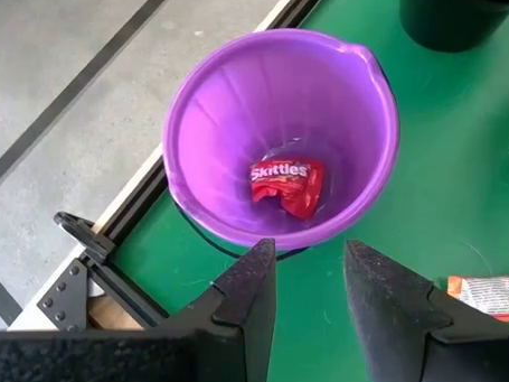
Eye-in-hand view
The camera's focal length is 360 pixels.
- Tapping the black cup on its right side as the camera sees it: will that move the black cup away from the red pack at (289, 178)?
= no
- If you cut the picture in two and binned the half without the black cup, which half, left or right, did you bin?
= left
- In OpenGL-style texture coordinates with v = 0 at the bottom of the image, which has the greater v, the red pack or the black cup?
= the black cup
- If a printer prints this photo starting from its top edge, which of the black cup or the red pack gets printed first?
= the black cup
